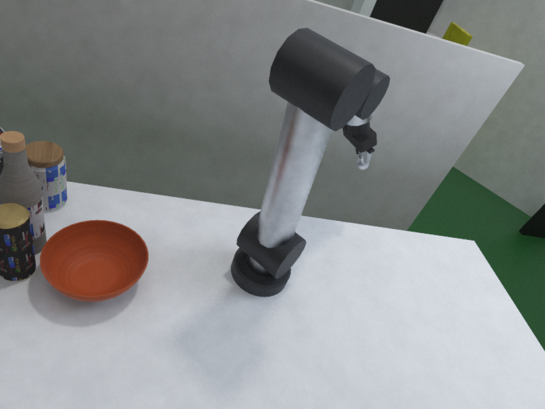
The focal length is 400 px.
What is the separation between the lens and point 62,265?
694 millimetres

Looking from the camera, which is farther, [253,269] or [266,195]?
[253,269]

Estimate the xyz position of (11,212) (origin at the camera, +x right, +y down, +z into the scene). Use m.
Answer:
(-0.390, 0.012, 0.602)

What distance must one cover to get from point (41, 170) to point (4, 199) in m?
0.115

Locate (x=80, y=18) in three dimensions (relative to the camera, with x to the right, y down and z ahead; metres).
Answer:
(-0.424, -0.411, 0.891)

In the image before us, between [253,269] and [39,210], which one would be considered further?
[253,269]

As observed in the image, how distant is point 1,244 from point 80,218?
20.1cm

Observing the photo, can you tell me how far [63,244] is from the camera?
703 mm

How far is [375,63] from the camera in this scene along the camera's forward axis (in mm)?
1032

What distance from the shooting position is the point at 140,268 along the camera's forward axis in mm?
711

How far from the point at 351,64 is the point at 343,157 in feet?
2.537

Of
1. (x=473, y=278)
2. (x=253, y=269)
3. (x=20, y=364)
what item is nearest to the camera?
(x=20, y=364)

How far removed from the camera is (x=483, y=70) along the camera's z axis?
1.078 metres

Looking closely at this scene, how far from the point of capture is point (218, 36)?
0.947m

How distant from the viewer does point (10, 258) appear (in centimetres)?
62.5

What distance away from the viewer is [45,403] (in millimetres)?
550

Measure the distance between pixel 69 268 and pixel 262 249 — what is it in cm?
33.9

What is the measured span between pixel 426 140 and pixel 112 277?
0.954 m

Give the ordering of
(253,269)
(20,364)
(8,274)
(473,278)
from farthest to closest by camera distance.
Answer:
(473,278)
(253,269)
(8,274)
(20,364)

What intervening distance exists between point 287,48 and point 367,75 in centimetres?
10.2

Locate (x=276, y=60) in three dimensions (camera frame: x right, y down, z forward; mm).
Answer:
(5, -175, 490)

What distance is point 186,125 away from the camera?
3.599ft
